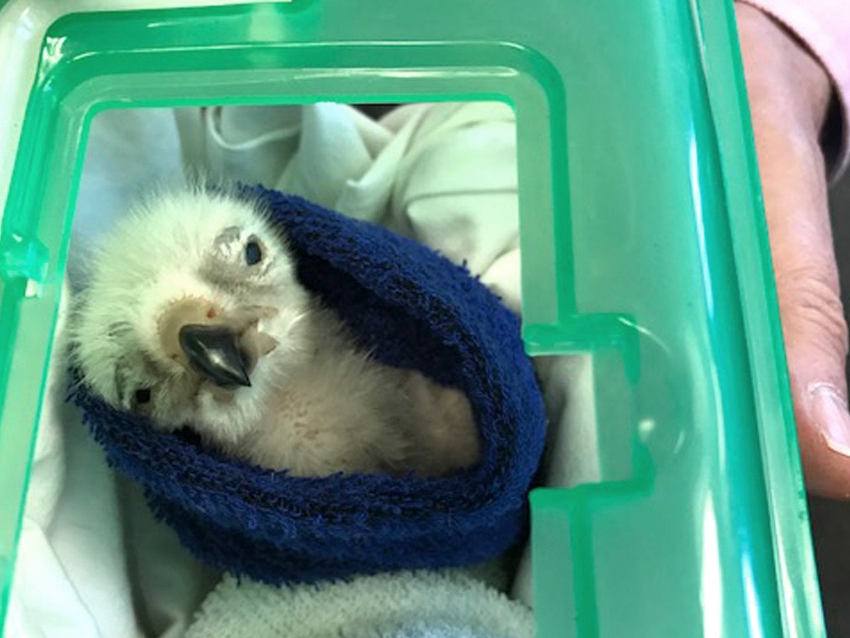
How wide is the blue fuzzy towel at (360, 506) where the fingers would close on it (centimeters)?

9.9

